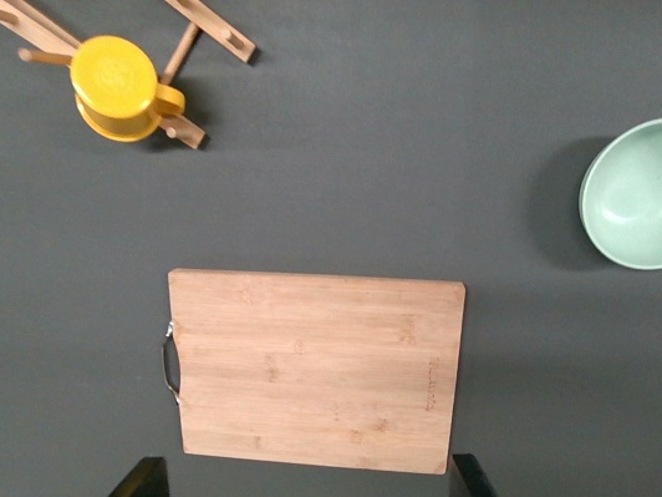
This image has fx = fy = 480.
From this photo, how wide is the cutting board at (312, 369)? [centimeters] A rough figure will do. Maybe 33 cm.
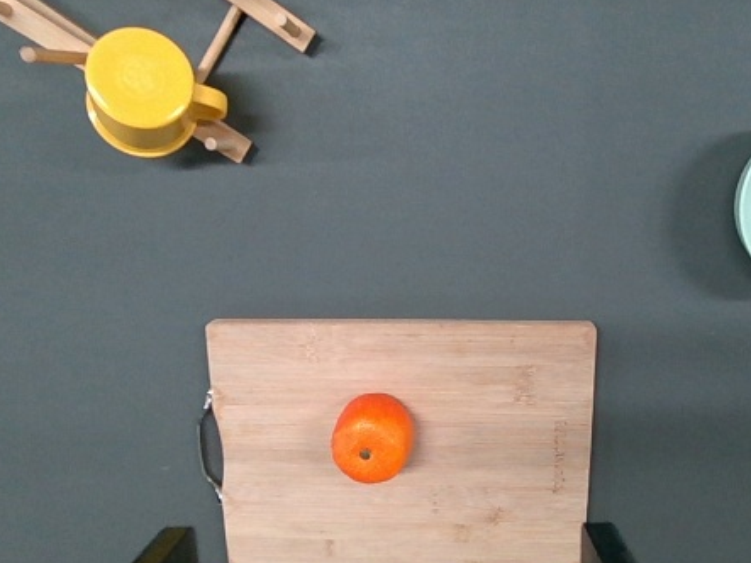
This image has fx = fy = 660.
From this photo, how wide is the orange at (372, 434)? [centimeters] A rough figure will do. Maybe 7 cm.
